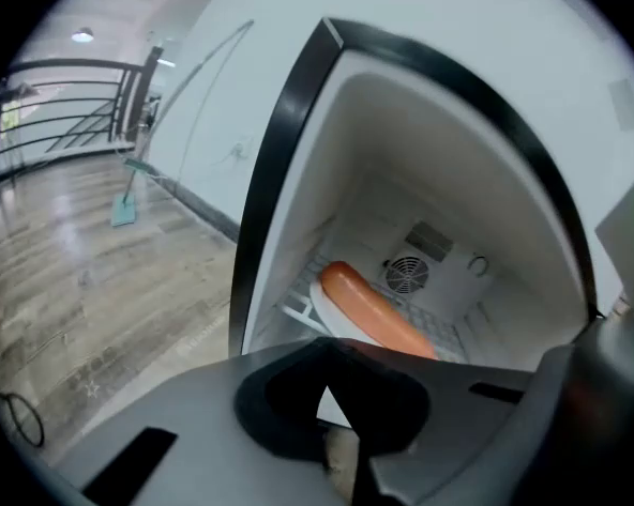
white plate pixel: (326, 305)
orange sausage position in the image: (376, 307)
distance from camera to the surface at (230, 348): 18.2 cm
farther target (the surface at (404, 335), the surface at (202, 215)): the surface at (202, 215)
